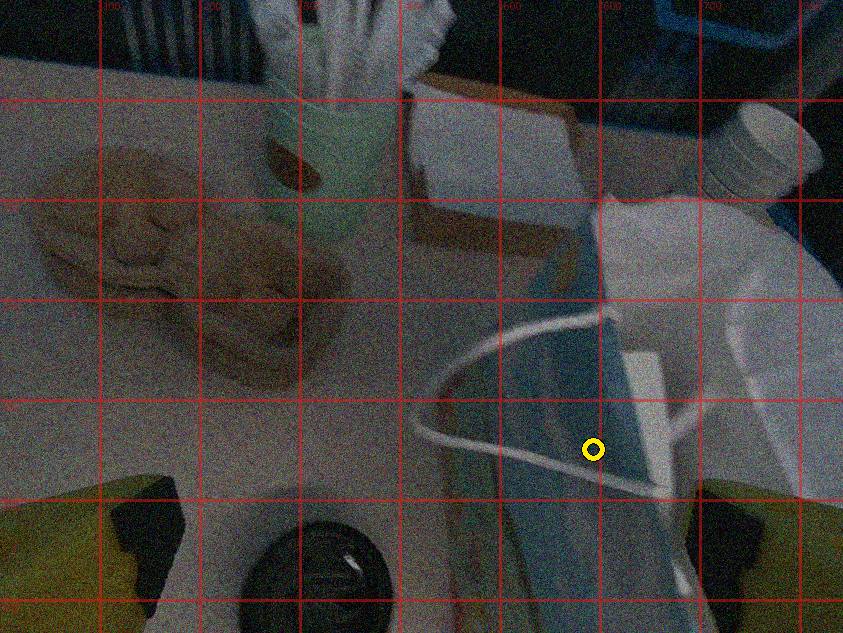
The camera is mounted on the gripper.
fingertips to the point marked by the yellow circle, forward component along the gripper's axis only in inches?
about 3.5 in
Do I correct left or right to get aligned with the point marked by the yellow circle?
right
